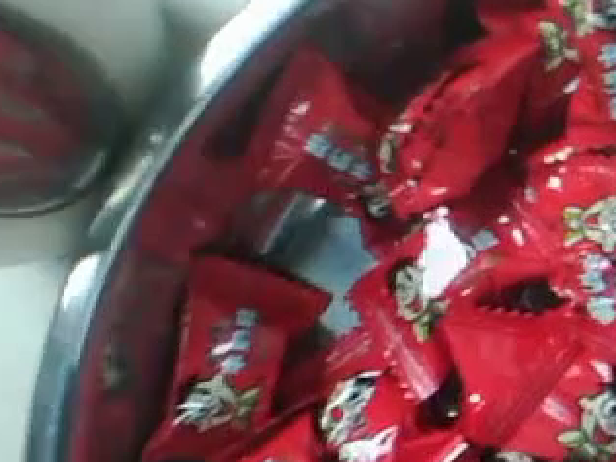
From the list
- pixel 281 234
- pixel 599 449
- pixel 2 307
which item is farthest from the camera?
pixel 2 307

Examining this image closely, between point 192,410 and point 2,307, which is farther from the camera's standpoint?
point 2,307

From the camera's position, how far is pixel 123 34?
0.186 m

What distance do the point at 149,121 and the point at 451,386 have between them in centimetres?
7.6

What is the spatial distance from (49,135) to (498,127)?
79 mm

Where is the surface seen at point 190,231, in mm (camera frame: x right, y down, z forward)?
(-23, 0, 188)

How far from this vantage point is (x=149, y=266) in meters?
0.186

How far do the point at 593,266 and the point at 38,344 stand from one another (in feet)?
0.436

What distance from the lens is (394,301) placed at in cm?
18.8

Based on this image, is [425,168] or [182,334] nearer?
[425,168]

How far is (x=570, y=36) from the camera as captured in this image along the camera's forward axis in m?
0.165

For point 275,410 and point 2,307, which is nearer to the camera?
point 275,410

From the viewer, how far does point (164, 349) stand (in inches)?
7.64

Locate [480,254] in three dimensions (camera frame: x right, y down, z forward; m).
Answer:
(0.032, 0.004, 0.178)

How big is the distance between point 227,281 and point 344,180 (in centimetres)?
3.1

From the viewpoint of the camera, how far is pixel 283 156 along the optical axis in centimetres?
18.3

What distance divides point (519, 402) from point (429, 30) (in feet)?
0.240

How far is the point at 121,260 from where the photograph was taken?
18.2cm

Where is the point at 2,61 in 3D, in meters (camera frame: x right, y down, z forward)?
(-0.046, -0.026, 0.153)

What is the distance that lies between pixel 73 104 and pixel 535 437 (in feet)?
0.323

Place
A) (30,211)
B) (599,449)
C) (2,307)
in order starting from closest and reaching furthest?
1. (599,449)
2. (30,211)
3. (2,307)

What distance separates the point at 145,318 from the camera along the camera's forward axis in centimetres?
18.9

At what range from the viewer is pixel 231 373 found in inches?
7.45
